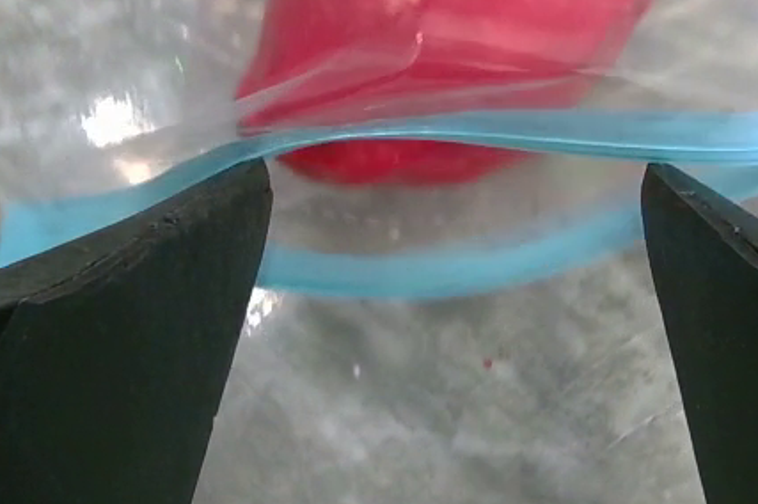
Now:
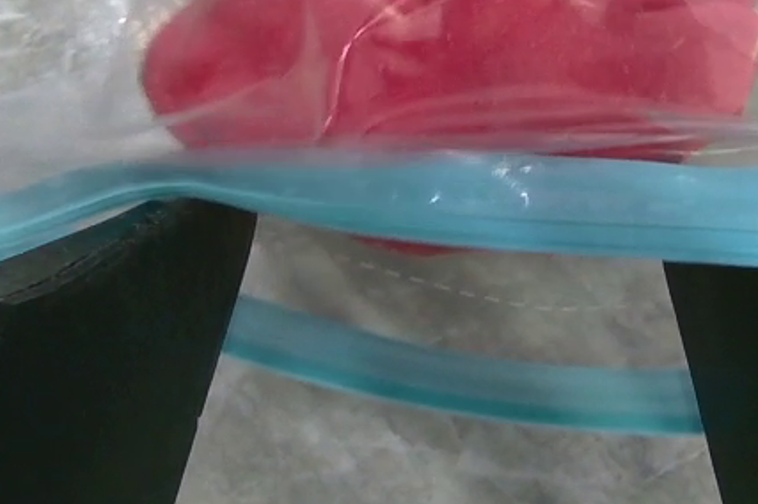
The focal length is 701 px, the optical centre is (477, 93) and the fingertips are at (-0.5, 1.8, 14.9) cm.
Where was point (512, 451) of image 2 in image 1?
[497, 429]
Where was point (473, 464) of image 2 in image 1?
[466, 443]
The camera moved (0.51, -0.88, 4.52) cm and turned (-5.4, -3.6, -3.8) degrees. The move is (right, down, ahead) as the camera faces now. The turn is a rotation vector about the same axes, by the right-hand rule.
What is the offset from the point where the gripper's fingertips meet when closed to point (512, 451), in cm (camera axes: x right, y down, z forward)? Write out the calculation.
Match in image 1: (497, 429)
Lens distortion: small
Without the rotation = (497, 429) rotated by (5.4, 3.6, 3.8) degrees = (520, 354)
Disparity in y = 354 - 451 = -97 px
Pixels from centre = 354 - 93 = 261 px
Depth = (focal length * move down - pixels from centre * move ahead) / disparity = (701 * (-0.88) - 261 * 4.52) / (-97) = (-616.88 - 1179.72) / (-97) = -1796.6 / (-97) = 18.5 cm
Right of the camera = (x - centre x) * depth / focal length = (512 - 477) * 18.5 / 701 = 0.9 cm
Down from the camera = (y - centre y) * depth / focal length = (451 - 93) * 18.5 / 701 = 9.4 cm
Offset = (right, down, depth) - fingertips = (0.9, 9.4, 18.5) - (-0.5, 1.8, 14.9) = (1.4, 7.6, 3.6) cm
If I closed now, would that point be between the fingertips? no
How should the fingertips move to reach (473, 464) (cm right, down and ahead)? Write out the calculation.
Match in image 1: (466, 443)
Lens distortion: small
Without the rotation = (466, 443) rotated by (5.4, 3.6, 3.8) degrees = (490, 364)
Disparity in y = 364 - 464 = -100 px
Pixels from centre = 364 - 93 = 271 px
Depth = (focal length * move down - pixels from centre * move ahead) / disparity = (701 * (-0.88) - 271 * 4.52) / (-100) = (-616.88 - 1224.92) / (-100) = -1841.8 / (-100) = 18.4 cm
Right of the camera = (x - centre x) * depth / focal length = (473 - 477) * 18.4 / 701 = -0.1 cm
Down from the camera = (y - centre y) * depth / focal length = (464 - 93) * 18.4 / 701 = 9.7 cm
Offset = (right, down, depth) - fingertips = (-0.1, 9.7, 18.4) - (-0.5, 1.8, 14.9) = (0.4, 7.9, 3.5) cm
If I closed now, would that point be between the fingertips? no
